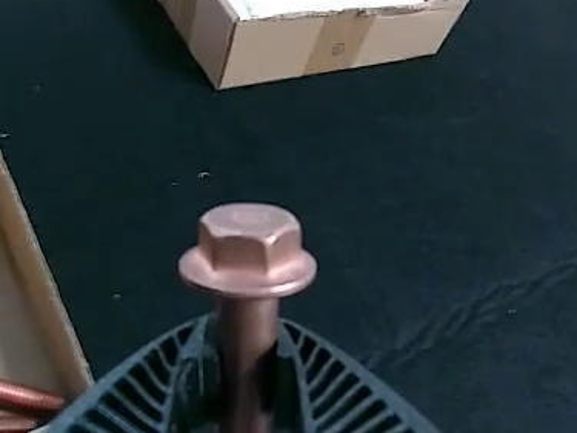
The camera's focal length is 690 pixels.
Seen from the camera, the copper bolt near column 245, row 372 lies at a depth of 12.4 centimeters.
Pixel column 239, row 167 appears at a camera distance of 41.9 centimeters.
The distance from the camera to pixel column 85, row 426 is 9.9 centimeters.
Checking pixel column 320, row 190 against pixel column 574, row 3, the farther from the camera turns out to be pixel column 574, row 3.
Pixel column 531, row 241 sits 41.8 centimeters from the camera.
